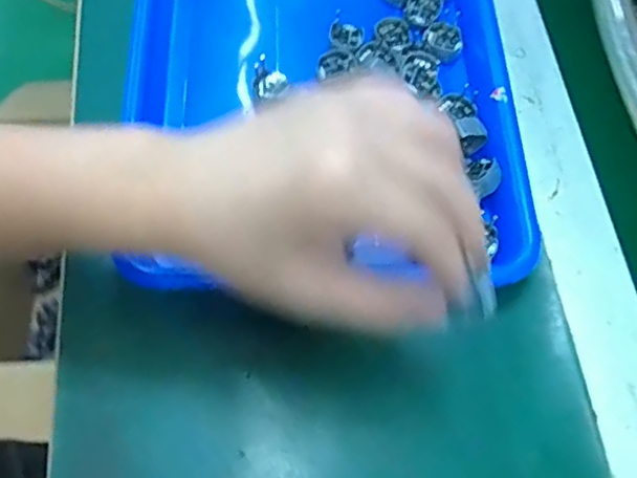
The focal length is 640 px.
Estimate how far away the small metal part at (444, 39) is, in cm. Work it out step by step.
Edge pixels: (422, 40), (462, 41)
True span ≈ 2.9 cm
Span in the image = √((462 - 422)² + (41 - 40)²) = 40 px
Depth = focal length × true span / span in the image = 640 × 2.9 / 40 = 46.4 cm
